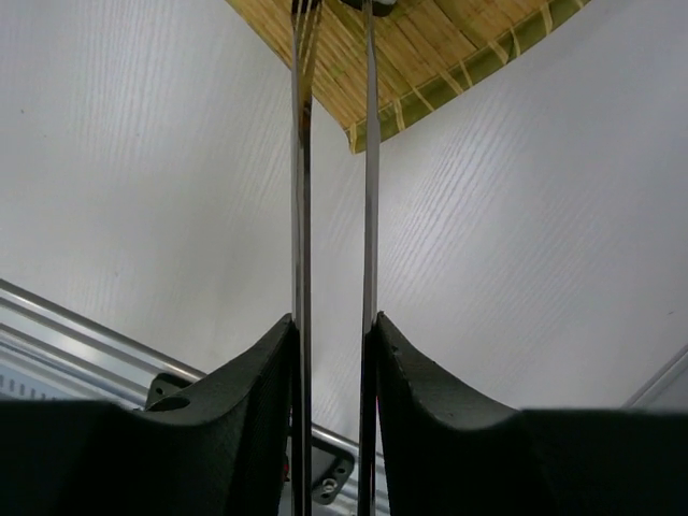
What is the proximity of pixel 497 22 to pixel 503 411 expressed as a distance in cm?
21.4

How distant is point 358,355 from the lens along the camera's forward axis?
1.129ft

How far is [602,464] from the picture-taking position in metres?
0.03

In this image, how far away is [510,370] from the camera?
328 millimetres

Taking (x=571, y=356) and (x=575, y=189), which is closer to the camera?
(x=575, y=189)

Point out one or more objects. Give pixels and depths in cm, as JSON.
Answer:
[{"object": "yellow tray", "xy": [430, 43], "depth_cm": 22.5}]

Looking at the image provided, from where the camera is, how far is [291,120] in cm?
26.5

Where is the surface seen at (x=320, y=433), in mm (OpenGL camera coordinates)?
(-21, -158, -386)

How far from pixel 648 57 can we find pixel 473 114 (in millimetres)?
95

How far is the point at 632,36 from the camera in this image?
226 mm

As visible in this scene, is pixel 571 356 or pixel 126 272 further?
pixel 126 272

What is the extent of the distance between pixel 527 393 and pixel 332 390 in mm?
159

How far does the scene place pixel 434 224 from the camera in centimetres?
28.7

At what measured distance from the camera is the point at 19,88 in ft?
0.95

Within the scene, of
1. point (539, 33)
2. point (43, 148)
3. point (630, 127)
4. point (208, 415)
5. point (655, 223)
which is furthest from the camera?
point (43, 148)

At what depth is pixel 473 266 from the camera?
0.30 metres

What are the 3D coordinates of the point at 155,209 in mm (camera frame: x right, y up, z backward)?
(-141, 39, -314)

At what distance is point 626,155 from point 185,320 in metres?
0.34
